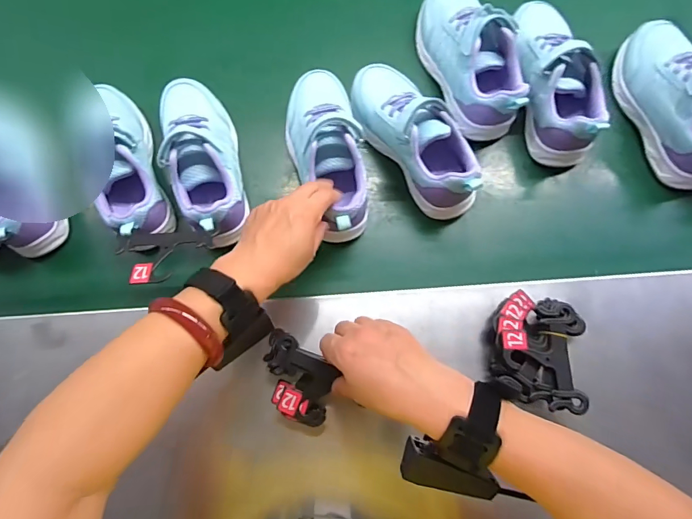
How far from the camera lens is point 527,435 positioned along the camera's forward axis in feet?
0.962

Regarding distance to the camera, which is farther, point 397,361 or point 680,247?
point 680,247

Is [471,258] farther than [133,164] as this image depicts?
Yes

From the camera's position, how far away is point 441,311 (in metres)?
0.453

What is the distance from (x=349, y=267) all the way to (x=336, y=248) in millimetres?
27

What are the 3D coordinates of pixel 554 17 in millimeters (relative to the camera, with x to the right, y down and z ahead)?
(246, -288, 532)

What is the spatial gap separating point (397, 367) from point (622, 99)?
467mm

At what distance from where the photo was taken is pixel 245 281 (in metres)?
0.337

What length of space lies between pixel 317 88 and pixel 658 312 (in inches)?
18.00

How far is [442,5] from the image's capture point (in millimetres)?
528

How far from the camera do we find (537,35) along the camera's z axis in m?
0.532

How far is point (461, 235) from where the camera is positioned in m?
0.508

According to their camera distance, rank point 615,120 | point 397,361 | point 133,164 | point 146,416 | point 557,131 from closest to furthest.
point 146,416 → point 397,361 → point 133,164 → point 557,131 → point 615,120

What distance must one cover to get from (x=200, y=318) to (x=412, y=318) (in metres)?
0.236

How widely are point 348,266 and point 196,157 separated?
0.213 meters

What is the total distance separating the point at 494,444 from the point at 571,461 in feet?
0.169

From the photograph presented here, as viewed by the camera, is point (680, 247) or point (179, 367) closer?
point (179, 367)

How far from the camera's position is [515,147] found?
54.7 cm

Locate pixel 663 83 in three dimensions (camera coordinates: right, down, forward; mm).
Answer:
(358, -198, 512)

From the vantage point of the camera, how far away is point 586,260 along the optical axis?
22.56 inches

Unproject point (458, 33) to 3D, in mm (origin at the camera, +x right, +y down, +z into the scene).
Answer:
(127, -261, 504)

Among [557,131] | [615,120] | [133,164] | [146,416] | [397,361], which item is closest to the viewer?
[146,416]

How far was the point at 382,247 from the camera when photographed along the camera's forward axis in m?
0.497
